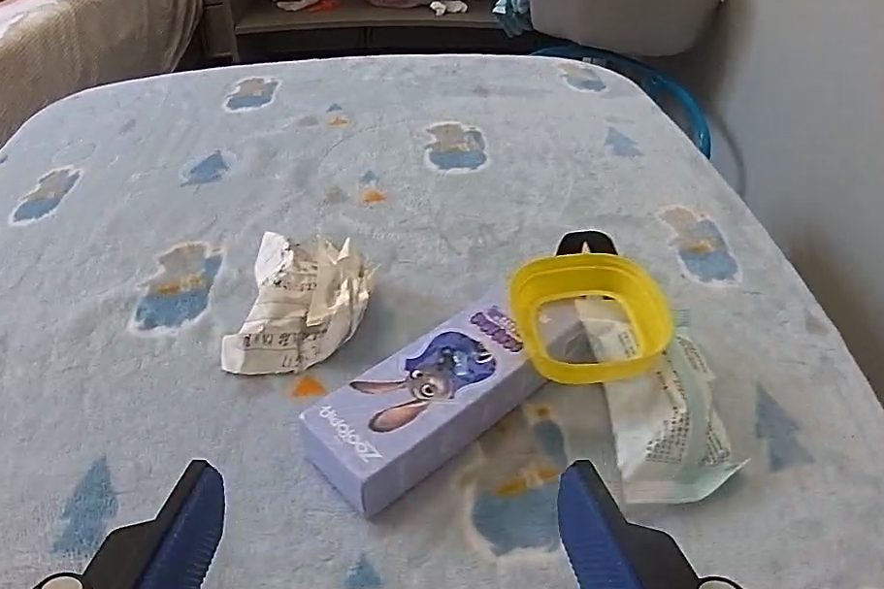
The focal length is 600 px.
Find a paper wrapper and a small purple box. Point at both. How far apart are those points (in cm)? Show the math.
Paper wrapper: pixel (314, 288), depth ≈ 29.9 cm
Small purple box: pixel (395, 424), depth ≈ 23.8 cm
Offset across the image ≈ 7.2 cm
Depth offset = 29.9 − 23.8 = 6.1 cm
Distance = √(offset across the image² + depth offset²) = √(7.2² + 6.1²) = 9.4 cm
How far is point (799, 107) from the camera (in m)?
0.677
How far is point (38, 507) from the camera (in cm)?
24.0
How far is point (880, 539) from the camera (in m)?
0.211
